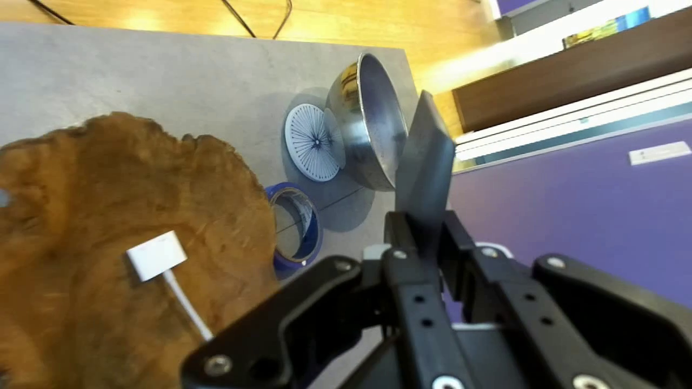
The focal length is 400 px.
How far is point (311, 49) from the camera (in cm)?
54.0
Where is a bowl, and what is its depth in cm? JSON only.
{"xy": [371, 153], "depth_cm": 45.9}
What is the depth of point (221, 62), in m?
0.409
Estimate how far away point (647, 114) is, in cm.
256.8
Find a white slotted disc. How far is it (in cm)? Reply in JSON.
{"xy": [308, 138], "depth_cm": 50.5}
